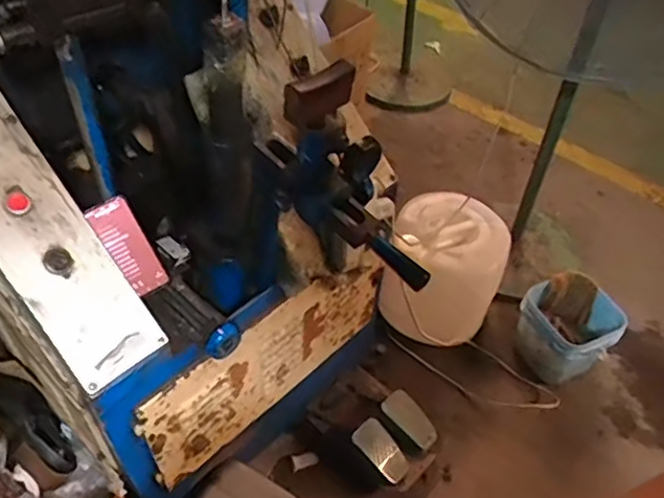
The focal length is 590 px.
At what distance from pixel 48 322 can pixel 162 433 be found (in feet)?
0.924

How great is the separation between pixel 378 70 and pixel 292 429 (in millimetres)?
1639

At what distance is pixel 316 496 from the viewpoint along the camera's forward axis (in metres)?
1.384

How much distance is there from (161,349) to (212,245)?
0.225 meters

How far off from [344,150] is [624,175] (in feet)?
6.465

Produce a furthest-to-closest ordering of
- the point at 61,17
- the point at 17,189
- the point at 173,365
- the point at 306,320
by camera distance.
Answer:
the point at 306,320 → the point at 173,365 → the point at 17,189 → the point at 61,17

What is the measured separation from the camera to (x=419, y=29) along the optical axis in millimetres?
2781

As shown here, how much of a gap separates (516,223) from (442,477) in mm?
928

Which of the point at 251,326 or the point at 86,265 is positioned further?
the point at 251,326

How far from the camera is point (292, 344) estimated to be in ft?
3.723

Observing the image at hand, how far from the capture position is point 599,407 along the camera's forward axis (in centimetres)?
154.8

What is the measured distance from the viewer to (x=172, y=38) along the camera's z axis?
3.363 ft

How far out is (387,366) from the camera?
1.545 metres

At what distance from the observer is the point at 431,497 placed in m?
1.390

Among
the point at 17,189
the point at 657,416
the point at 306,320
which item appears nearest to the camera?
the point at 17,189

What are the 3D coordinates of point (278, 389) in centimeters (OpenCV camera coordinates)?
(-10.7, 28.2, 118.1)

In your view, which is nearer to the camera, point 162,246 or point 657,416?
point 162,246

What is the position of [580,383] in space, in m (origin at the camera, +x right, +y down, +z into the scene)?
(0.658, 0.355, 1.559)

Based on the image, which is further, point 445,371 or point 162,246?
point 445,371

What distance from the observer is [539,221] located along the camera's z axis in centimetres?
203.6

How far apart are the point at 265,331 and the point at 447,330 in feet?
2.273

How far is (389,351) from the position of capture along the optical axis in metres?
1.571

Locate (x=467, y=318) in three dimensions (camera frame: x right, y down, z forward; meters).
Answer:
(0.363, 0.186, 1.573)
